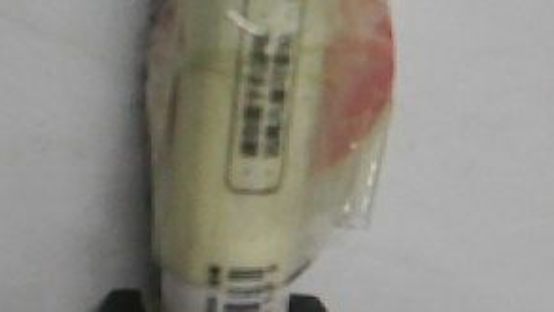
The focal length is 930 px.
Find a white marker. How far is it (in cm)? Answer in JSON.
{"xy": [235, 87], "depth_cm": 9.3}
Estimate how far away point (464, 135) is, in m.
0.121
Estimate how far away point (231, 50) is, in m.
0.092
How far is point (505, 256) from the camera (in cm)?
12.7
